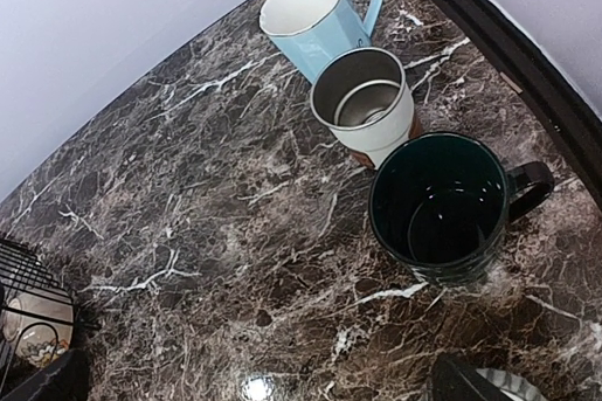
To be in line with the dark mug, the fingertips should slide 6 inches right.
Along the gripper's pointing direction, the dark mug lies ahead of the fingertips by 8 inches.
